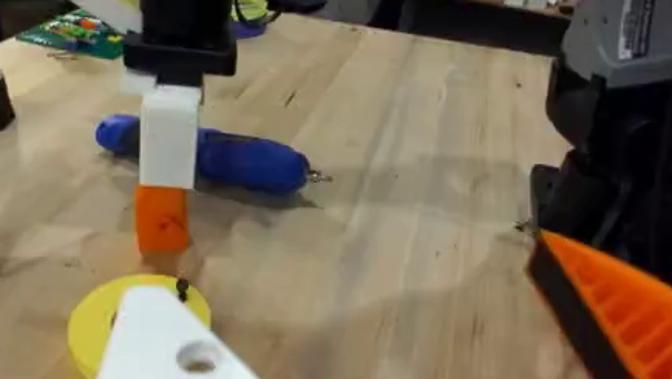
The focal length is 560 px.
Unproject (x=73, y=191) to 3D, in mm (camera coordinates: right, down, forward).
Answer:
(-233, 1, 478)

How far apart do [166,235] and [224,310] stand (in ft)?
0.27

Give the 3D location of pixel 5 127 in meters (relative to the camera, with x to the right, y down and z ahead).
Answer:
(-0.345, -0.065, 0.557)

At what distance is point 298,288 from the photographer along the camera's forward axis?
0.41 m

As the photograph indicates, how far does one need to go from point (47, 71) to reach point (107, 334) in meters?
0.48

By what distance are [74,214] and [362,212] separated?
0.25 meters

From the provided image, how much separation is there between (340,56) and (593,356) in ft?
2.32

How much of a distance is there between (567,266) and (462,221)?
319 millimetres

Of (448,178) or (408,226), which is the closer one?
(408,226)

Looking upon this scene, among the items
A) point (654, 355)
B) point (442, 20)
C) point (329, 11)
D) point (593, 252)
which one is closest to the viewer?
point (654, 355)

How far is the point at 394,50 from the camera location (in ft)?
2.89

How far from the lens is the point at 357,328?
386 mm

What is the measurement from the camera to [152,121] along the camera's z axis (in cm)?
30.4

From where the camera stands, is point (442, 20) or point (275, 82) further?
point (442, 20)

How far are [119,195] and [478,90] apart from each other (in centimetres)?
50.0

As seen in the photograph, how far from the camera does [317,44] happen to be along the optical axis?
2.873 ft

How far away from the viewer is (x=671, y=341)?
171 millimetres

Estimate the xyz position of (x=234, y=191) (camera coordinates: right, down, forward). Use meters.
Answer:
(-0.094, 0.001, 0.509)

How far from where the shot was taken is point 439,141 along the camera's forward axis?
64.1cm

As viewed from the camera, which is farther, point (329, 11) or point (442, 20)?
point (442, 20)

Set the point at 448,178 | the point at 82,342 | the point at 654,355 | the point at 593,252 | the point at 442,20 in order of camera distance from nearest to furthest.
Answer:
the point at 654,355 < the point at 593,252 < the point at 82,342 < the point at 448,178 < the point at 442,20

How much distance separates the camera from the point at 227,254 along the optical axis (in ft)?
1.43

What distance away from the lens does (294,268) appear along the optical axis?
0.43m
